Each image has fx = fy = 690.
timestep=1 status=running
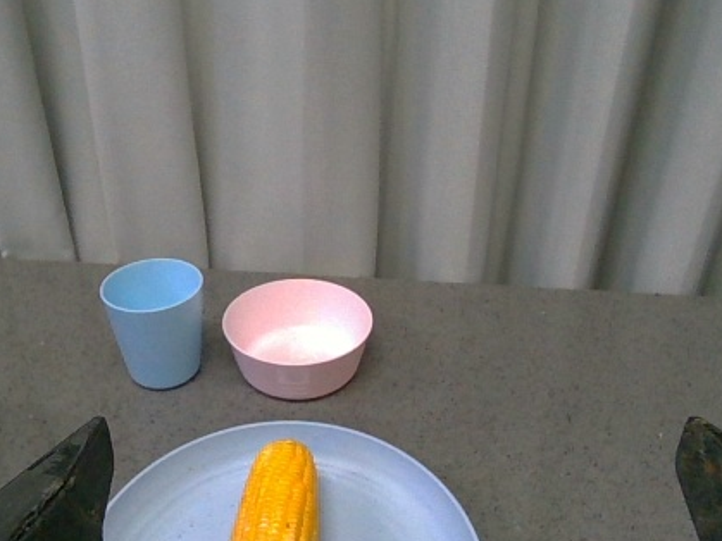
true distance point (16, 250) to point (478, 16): 21 inches
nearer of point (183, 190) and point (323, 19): Point (323, 19)
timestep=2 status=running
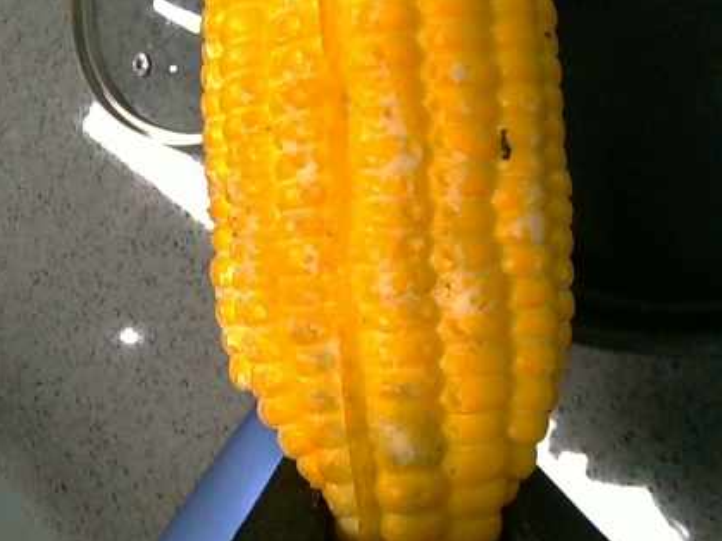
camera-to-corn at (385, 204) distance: 3 inches
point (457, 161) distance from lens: 3 inches
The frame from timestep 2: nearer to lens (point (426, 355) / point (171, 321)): Point (426, 355)
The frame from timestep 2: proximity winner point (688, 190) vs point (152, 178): Point (688, 190)
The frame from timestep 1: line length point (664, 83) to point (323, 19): 13 inches
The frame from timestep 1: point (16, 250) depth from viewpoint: 28 inches
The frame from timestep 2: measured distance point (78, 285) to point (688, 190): 10 inches
